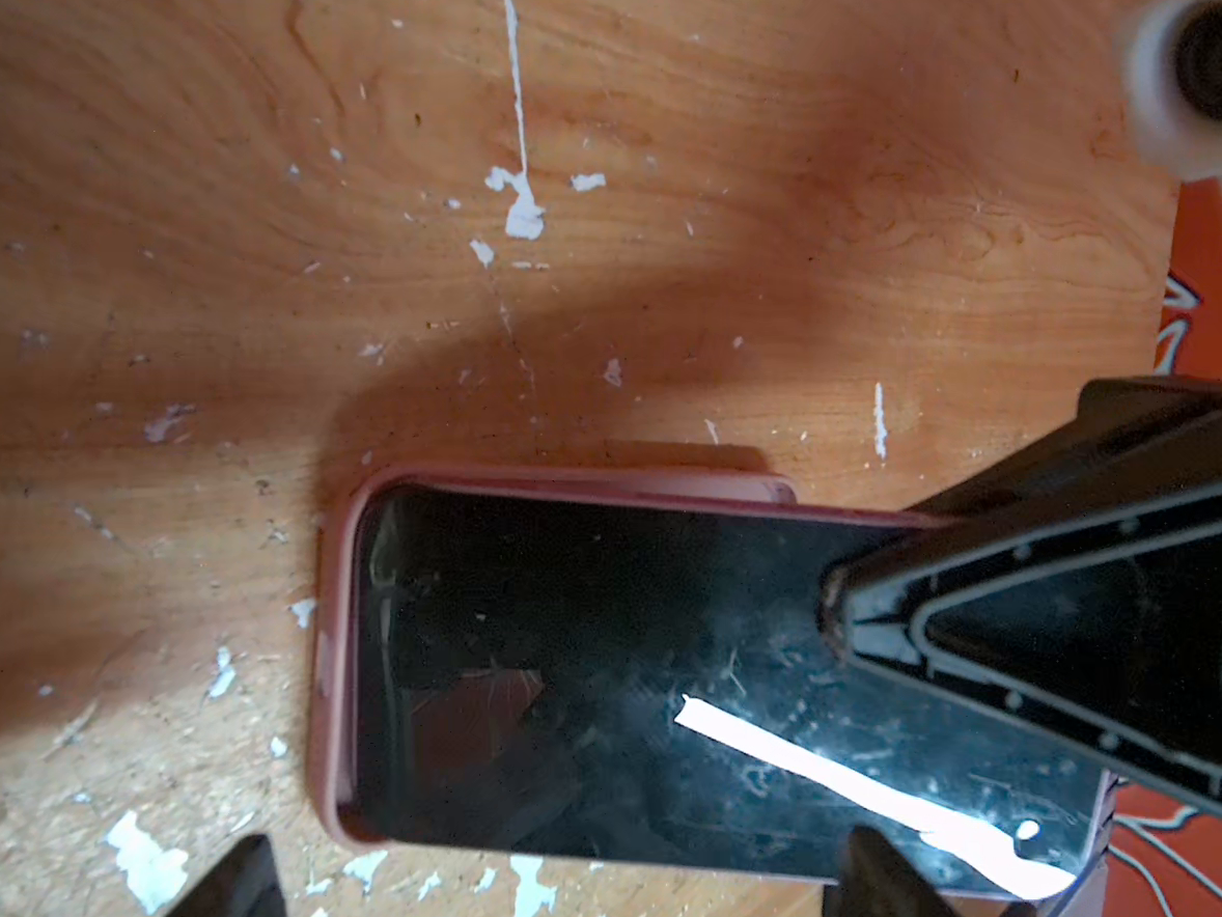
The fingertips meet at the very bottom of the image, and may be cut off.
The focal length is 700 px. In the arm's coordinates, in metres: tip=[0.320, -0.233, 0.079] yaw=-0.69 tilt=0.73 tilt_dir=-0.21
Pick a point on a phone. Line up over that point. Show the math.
Phone: pixel (582, 685)
Spot straight below the gripper: (378, 724)
Offset right in the image: about 0.031 m
Offset up in the image: about 0.007 m
Image right, in the arm's axes = (cos(yaw), sin(yaw)) = (cos(-0.69), sin(-0.69)) = (0.771, -0.637)
Image up, in the arm's axes = (-sin(yaw), cos(yaw)) = (0.637, 0.771)
Move = offset right * image right + offset up * image up = 0.031 * (0.771, -0.637) + 0.007 * (0.637, 0.771) = (0.028, -0.014) m
Goal = tip + move = (0.320, -0.233) + (0.028, -0.014) = (0.348, -0.247) m
Distance to move = sqrt(0.028^2 + (-0.014)^2) = 0.031 m
Already lined up (within 0.02 m)? 0.031 >= 0.02, so no
